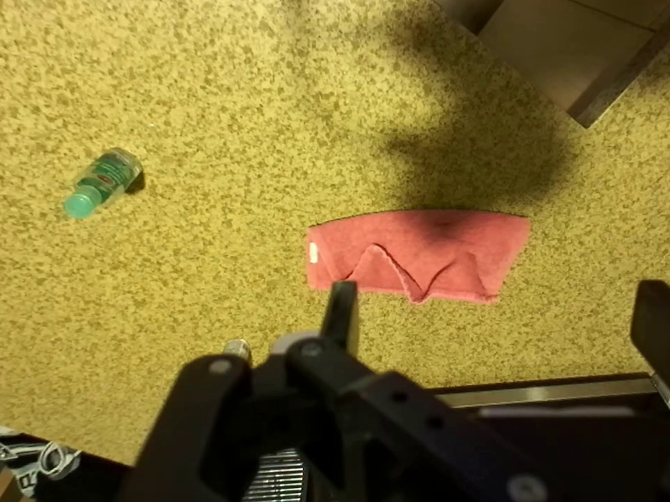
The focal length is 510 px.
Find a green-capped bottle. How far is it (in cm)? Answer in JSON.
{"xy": [111, 173], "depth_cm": 53.0}
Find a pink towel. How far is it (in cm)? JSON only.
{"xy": [418, 253], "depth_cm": 65.2}
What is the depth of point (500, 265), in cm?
65.0
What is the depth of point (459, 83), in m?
0.55
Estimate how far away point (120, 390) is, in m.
0.74
